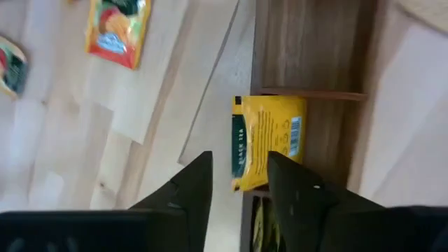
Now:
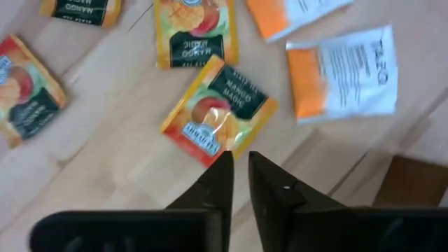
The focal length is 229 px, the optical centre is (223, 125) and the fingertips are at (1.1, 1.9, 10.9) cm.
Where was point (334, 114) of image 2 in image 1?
out of view
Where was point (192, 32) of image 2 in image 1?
out of view
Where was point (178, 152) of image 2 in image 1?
[104, 63]
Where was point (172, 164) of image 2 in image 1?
[103, 74]
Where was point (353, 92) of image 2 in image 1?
out of view
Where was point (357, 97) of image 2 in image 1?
out of view
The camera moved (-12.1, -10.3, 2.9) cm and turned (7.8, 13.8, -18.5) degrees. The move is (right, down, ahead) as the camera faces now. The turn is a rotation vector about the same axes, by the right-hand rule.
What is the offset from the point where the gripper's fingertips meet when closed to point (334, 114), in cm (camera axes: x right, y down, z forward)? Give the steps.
In image 1: out of view, so can't triangulate
Estimated depth ≈ 17.5 cm
Right of the camera = (x - centre x) * depth / focal length = (334 - 223) * 17.5 / 229 = 8.5 cm
Down from the camera = (y - centre y) * depth / focal length = (114 - 125) * 17.5 / 229 = -0.8 cm
From the fingertips = (right, down, depth) - fingertips = (8.5, -0.8, 17.5) - (1.1, 1.9, 10.9) = (7.4, -2.7, 6.6) cm
Between the fingers? no
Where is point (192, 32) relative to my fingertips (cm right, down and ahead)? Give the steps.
In image 1: out of view, so can't triangulate
Estimated depth ≈ 18.1 cm
Right of the camera = (x - centre x) * depth / focal length = (192 - 223) * 18.1 / 229 = -2.5 cm
Down from the camera = (y - centre y) * depth / focal length = (32 - 125) * 18.1 / 229 = -7.4 cm
From the fingertips = (right, down, depth) - fingertips = (-2.5, -7.4, 18.1) - (1.1, 1.9, 10.9) = (-3.6, -9.3, 7.2) cm
Between the fingers? no
